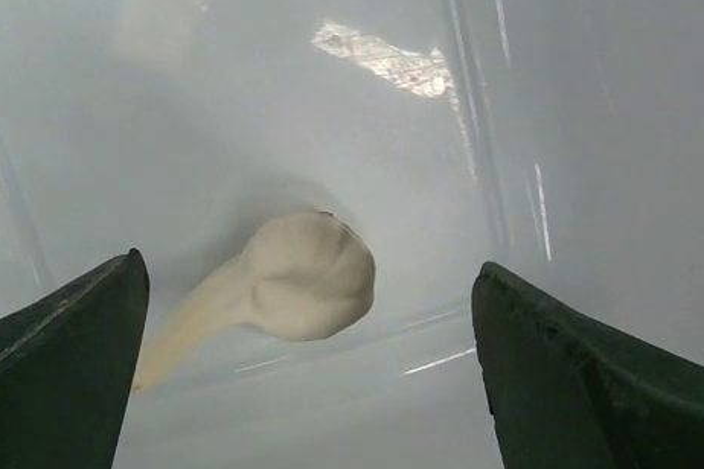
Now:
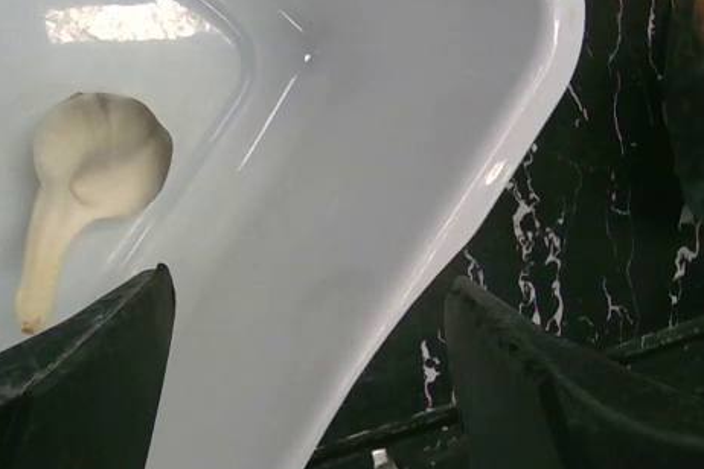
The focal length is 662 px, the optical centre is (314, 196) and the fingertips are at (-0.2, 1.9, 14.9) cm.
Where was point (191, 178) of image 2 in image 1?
[358, 345]
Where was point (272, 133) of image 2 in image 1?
[455, 367]
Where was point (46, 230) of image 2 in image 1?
[210, 304]
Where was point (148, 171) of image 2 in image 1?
[331, 318]
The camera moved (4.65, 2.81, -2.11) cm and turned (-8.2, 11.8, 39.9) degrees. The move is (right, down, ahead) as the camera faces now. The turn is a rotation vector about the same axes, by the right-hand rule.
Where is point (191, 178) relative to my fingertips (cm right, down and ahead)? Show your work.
In image 1: (358, 345)
Lens distortion: small
Without the rotation = (358, 345) rotated by (8.2, -11.8, -39.9) degrees = (284, 238)
Parallax in x = 284 - 191 = 93 px
Pixels from centre = 284 - 314 = -30 px
Depth = (focal length * move right - pixels from centre * move ahead) / parallax = (662 * 4.65 - (-30) * (-2.11)) / 93 = (3078.3 - 63.3) / 93 = 3015 / 93 = 32.4 cm
Right of the camera = (x - centre x) * depth / focal length = (191 - 314) * 32.4 / 662 = -6.0 cm
Down from the camera = (y - centre y) * depth / focal length = (178 - 196) * 32.4 / 662 = -0.9 cm
Offset = (right, down, depth) - fingertips = (-6.0, -0.9, 32.4) - (-0.2, 1.9, 14.9) = (-5.8, -2.8, 17.5) cm
Is that point where the fingertips would close? no
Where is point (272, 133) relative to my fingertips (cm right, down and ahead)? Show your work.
In image 1: (455, 367)
Lens distortion: small
Without the rotation = (455, 367) rotated by (8.2, -11.8, -39.9) degrees = (367, 193)
Parallax in x = 367 - 272 = 95 px
Pixels from centre = 367 - 314 = 53 px
Depth = (focal length * move right - pixels from centre * move ahead) / parallax = (662 * 4.65 - 53 * (-2.11)) / 95 = (3078.3 - (-111.83)) / 95 = 3190.13 / 95 = 33.6 cm
Right of the camera = (x - centre x) * depth / focal length = (272 - 314) * 33.6 / 662 = -2.1 cm
Down from the camera = (y - centre y) * depth / focal length = (133 - 196) * 33.6 / 662 = -3.2 cm
Offset = (right, down, depth) - fingertips = (-2.1, -3.2, 33.6) - (-0.2, 1.9, 14.9) = (-1.9, -5.1, 18.7) cm
Is that point where the fingertips would close? no
